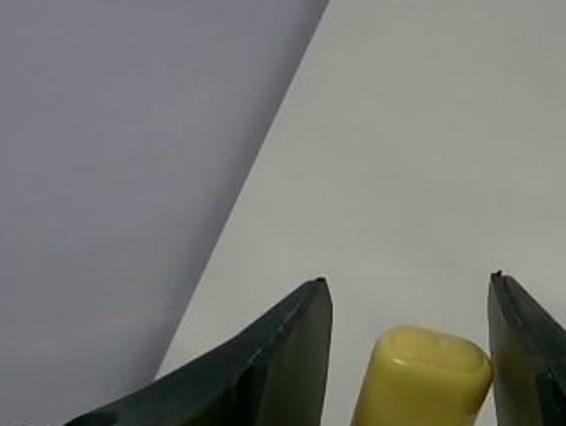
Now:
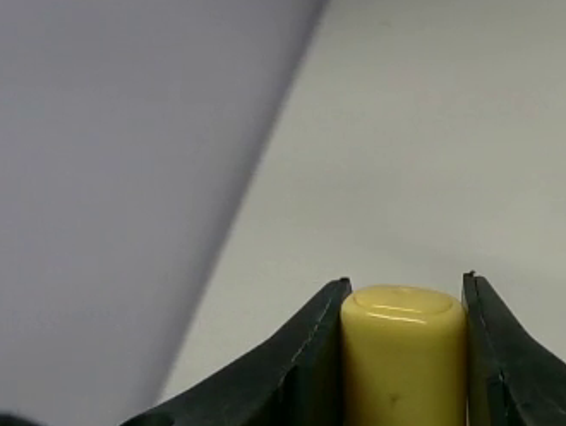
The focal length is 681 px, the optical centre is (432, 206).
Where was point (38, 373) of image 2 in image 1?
[76, 255]
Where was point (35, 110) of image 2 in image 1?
out of view
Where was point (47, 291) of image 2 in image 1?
[85, 174]
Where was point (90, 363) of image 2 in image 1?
[126, 249]
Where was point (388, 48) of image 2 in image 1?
out of view
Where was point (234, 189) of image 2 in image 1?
[274, 83]
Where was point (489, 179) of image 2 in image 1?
[555, 90]
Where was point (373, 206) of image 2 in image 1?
[424, 110]
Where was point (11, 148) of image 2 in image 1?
[49, 23]
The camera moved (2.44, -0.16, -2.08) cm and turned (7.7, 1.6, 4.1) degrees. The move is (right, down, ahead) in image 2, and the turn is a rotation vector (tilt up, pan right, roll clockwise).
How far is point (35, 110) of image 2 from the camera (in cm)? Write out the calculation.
In image 1: out of view, so can't triangulate
Depth by eye ≈ 59.4 cm
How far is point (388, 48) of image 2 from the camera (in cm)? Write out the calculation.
In image 1: out of view, so can't triangulate
Depth by eye ≈ 63.3 cm
